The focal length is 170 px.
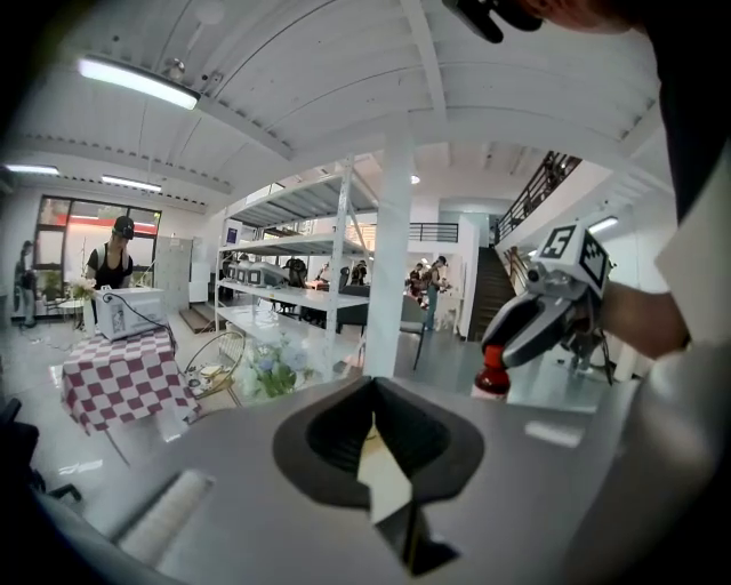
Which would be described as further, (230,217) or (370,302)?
(230,217)

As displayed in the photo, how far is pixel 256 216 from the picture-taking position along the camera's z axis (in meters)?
1.760

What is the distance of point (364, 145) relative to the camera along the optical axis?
1510 millimetres

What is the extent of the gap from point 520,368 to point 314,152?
3783 millimetres

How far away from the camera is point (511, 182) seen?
4.910 meters

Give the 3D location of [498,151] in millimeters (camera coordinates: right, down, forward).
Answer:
(4348, -4721, 3992)

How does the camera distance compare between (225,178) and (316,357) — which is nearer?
(316,357)

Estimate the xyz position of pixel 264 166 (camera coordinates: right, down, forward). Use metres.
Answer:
(-1.635, -1.956, 2.089)

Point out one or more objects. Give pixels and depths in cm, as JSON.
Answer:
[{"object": "bottle", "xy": [493, 374], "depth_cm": 14.3}]

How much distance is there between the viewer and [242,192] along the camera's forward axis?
2554mm

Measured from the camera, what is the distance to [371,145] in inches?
58.98

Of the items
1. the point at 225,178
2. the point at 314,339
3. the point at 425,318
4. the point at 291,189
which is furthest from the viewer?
the point at 225,178

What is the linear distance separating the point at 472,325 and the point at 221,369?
11.177 ft

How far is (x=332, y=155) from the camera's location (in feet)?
5.600

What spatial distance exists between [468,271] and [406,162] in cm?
233.6

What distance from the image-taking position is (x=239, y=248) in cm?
148.6

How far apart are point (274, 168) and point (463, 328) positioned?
4.088 metres

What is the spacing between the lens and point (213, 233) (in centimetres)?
359.3
